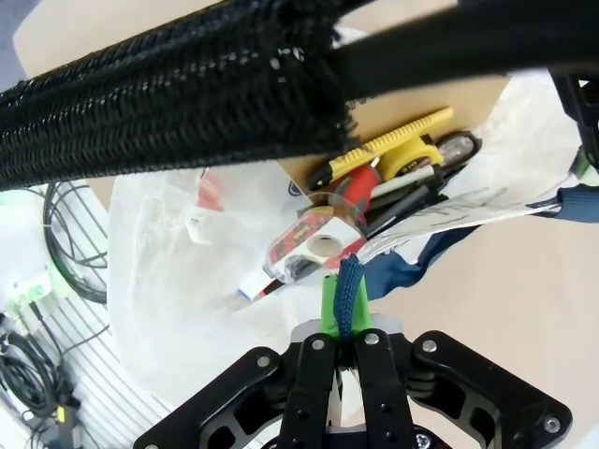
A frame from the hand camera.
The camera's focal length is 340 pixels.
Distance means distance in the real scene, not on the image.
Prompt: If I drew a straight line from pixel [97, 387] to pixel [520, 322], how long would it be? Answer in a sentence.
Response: The direct distance between pixel [97, 387] and pixel [520, 322] works out to 63.2 centimeters.

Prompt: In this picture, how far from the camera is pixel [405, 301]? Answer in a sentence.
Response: The camera depth at pixel [405, 301] is 35.3 centimeters.

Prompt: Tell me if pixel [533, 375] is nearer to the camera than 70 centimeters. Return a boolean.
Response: True

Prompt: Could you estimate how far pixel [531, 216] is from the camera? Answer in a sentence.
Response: From the viewpoint of this photo, pixel [531, 216] is 34.4 centimeters away.

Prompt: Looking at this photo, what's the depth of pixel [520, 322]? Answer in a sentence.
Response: The range from the camera to pixel [520, 322] is 35.4 centimeters.

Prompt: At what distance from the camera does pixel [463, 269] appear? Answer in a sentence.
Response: Pixel [463, 269] appears at a camera distance of 35.1 centimeters.

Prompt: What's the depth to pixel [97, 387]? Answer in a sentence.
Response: Pixel [97, 387] appears at a camera distance of 45.7 centimeters.

